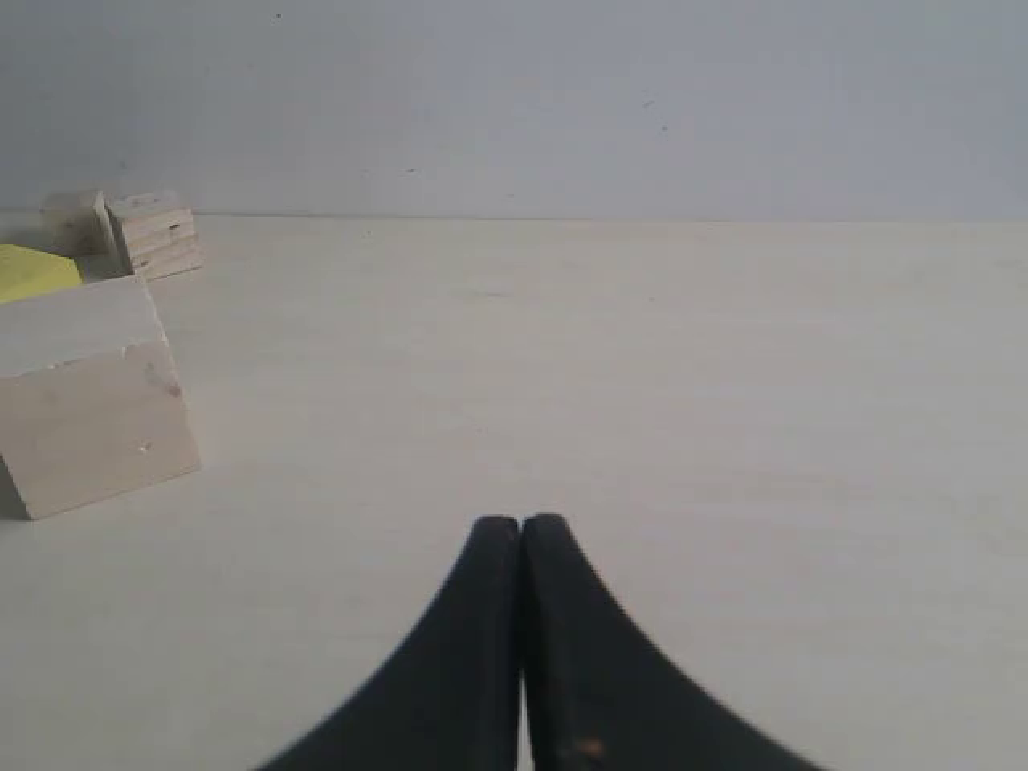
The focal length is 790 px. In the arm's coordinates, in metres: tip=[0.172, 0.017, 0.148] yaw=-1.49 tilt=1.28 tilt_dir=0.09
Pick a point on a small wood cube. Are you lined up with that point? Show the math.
Small wood cube: at (93, 424)
Going straight down, the gripper lands: below the image
Gap right in the image ~ -0.194 m
Gap up in the image ~ 0.203 m
Image right, in the arm's axes = (cos(yaw), sin(yaw)) = (cos(-1.49), sin(-1.49)) = (0.081, -0.997)
Image up, in the arm's axes = (-sin(yaw), cos(yaw)) = (0.997, 0.081)
Move = gap right * image right + gap up * image up = -0.194 * (0.081, -0.997) + 0.203 * (0.997, 0.081) = (0.187, 0.210) m
Goal = tip + move = (0.172, 0.017) + (0.187, 0.210) = (0.359, 0.227) m
Distance to move = sqrt(0.187**2 + 0.210**2) = 0.281 m
Lined up (within 0.02 m)? 0.281 >= 0.02, so no
